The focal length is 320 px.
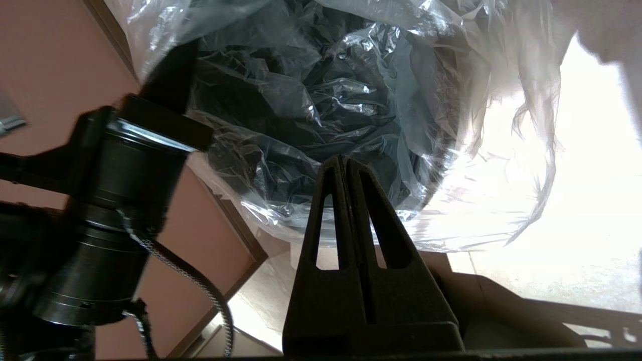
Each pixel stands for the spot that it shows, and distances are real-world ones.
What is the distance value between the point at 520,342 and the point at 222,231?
730mm

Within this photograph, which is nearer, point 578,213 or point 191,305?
point 578,213

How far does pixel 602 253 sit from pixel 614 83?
23.1cm

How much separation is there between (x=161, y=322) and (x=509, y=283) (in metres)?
0.750

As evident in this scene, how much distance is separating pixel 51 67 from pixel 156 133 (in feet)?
2.236

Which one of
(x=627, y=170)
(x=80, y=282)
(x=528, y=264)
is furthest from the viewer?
(x=528, y=264)

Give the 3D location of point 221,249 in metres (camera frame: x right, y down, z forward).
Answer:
(-0.274, 0.192, 0.900)

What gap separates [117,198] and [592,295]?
601 millimetres

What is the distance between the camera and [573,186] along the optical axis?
1.293ft

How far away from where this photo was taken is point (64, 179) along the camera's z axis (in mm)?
193

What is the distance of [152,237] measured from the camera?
211 mm

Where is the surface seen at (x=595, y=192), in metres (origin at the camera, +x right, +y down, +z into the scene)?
(0.330, 0.014, 0.383)

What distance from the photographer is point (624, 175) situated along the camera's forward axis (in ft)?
1.172

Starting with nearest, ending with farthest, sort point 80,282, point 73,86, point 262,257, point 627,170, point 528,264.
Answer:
point 80,282
point 627,170
point 528,264
point 73,86
point 262,257

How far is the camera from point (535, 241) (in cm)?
46.3

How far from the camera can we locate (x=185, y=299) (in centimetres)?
81.5

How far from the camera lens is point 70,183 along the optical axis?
192mm

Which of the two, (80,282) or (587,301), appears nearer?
(80,282)

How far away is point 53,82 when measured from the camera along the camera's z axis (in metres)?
0.661

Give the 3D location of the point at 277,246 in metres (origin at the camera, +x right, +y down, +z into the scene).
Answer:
(-0.126, 0.190, 0.933)

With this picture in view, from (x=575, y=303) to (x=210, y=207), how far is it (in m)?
0.802

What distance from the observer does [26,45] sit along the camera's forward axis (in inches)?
25.08

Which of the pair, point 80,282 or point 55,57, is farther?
point 55,57
